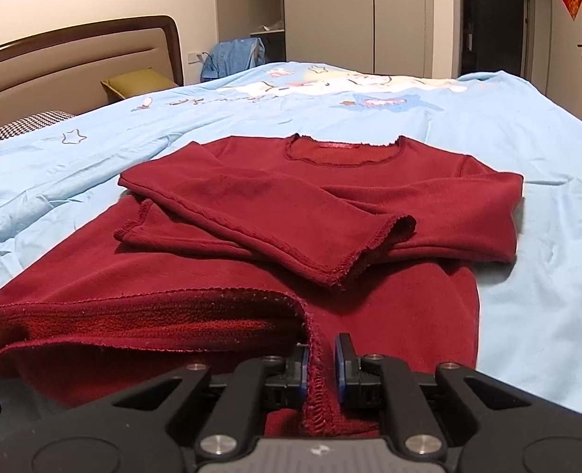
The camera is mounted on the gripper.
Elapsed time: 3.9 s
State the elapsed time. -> 3.9 s
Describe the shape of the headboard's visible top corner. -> The headboard's top corner is rounded.
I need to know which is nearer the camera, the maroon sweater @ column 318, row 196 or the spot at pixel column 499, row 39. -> The maroon sweater @ column 318, row 196
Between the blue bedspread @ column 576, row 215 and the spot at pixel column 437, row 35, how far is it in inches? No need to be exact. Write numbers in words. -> One hundred five inches
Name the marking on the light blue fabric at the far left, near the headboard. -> A star outline
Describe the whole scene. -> A dark red garment lies on a bed covered in light blue bedding, with one sleeve folded across it and black gripper parts in the foreground. Behind it are a padded headboard, a yellowish cushion and some blue cloth. Tall pale panels stand in the background.
